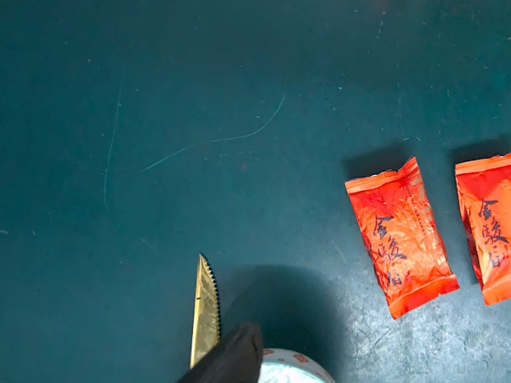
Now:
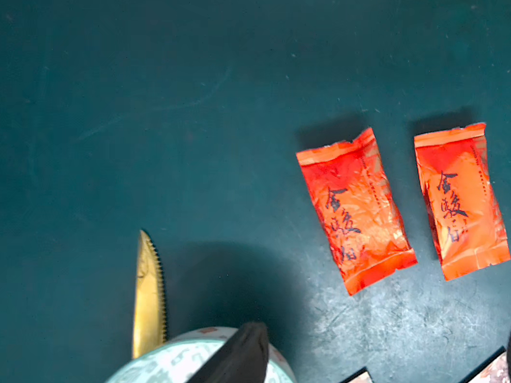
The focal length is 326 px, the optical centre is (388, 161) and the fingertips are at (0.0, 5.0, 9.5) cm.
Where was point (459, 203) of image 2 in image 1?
[500, 229]
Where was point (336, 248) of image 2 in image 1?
[382, 273]
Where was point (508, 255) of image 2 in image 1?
out of view
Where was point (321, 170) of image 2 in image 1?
[367, 198]
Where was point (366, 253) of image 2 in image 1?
[411, 278]
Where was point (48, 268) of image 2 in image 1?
[116, 289]
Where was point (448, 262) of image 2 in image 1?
[489, 287]
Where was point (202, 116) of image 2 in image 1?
[256, 147]
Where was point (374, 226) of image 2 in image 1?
[419, 252]
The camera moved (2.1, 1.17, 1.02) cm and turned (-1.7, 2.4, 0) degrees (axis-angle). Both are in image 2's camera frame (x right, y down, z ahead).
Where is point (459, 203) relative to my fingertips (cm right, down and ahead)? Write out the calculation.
Match in image 1: (500, 229)
Lens distortion: small
Without the rotation = (500, 229) rotated by (1.7, -2.4, 0) degrees = (484, 218)
Disparity in x = 484 - 459 = 25 px
Pixels from centre = 484 - 388 = 96 px
Depth = (focal length * move right - pixels from centre * move ahead) / disparity = (326 * 2.1 - 96 * 1.02) / 25 = (684.6 - 97.92) / 25 = 586.68 / 25 = 23.5 cm
Right of the camera = (x - centre x) * depth / focal length = (459 - 388) * 23.5 / 326 = 5.1 cm
Down from the camera = (y - centre y) * depth / focal length = (203 - 161) * 23.5 / 326 = 3.0 cm
Offset = (right, down, depth) - fingertips = (5.1, 3.0, 23.5) - (0.0, 5.0, 9.5) = (5.1, -2.0, 14.0) cm
Between the fingers? no
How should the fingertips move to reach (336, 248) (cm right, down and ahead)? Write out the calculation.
Match in image 1: (382, 273)
Lens distortion: small
Without the rotation = (382, 273) rotated by (1.7, -2.4, 0) degrees = (368, 262)
Disparity in x = 368 - 336 = 32 px
Pixels from centre = 368 - 388 = -20 px
Depth = (focal length * move right - pixels from centre * move ahead) / disparity = (326 * 2.1 - (-20) * 1.02) / 32 = (684.6 - (-20.4)) / 32 = 705 / 32 = 22.0 cm
Right of the camera ~ -3.6 cm
Down from the camera ~ 5.5 cm
Offset = (right, down, depth) - fingertips = (-3.6, 5.5, 22.0) - (0.0, 5.0, 9.5) = (-3.6, 0.5, 12.5) cm
Between the fingers? no
